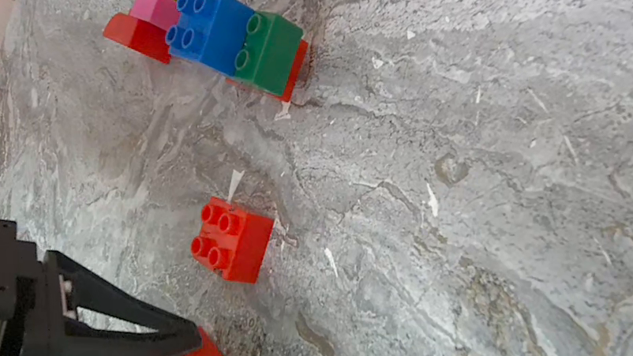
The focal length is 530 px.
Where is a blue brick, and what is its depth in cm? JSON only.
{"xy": [207, 35], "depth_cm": 24.6}
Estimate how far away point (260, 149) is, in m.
0.29
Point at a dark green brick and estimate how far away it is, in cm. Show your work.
Position in the image: (265, 61)
Edge pixels: (257, 86), (280, 16)
Apparent size = √((280 - 257)² + (86 - 16)²) = 74 px
Actual size ≈ 3.3 cm
Distance from the camera = focal length · actual size / apparent size = 530 · 3.3 / 74 = 23.6 cm
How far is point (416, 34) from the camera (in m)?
0.24
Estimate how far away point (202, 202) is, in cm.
32.0
